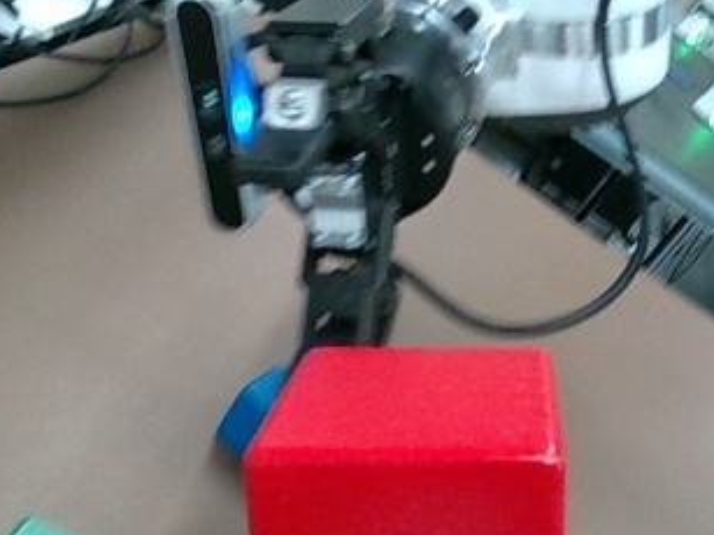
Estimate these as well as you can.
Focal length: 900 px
Query: Which sits in front relative to the camera, the surface at column 22, row 315 or the surface at column 433, row 112?
Result: The surface at column 433, row 112
Query: Let me check the distance from the surface at column 417, row 136 to the surface at column 659, row 361.
Result: 0.88 m
Query: What's the depth to the surface at column 233, row 501?
Result: 0.65 m
Query: What's the depth of the surface at column 659, row 361 in this frame?
Result: 1.17 m
Query: From this vantage point, how far off is the surface at column 417, row 136?
Result: 0.40 m
